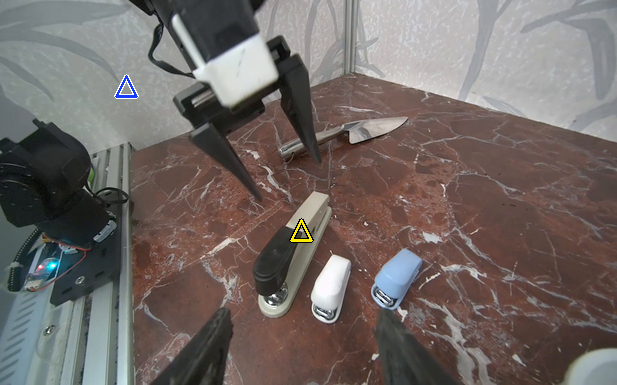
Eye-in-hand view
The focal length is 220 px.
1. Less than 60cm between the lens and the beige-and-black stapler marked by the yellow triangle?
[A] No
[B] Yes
B
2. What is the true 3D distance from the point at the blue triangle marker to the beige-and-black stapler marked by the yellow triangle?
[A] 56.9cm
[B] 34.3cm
A
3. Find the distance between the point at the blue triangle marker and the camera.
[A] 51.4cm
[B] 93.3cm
A
